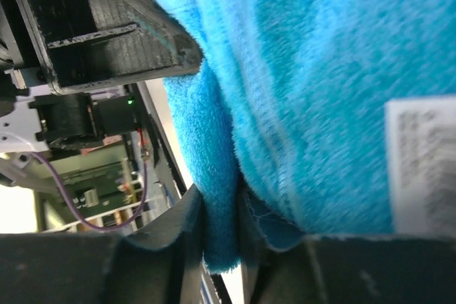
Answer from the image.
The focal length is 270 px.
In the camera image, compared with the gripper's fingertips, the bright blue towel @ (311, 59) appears higher.
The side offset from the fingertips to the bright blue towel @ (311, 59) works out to 2.7 centimeters right.
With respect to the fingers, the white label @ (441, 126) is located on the right.
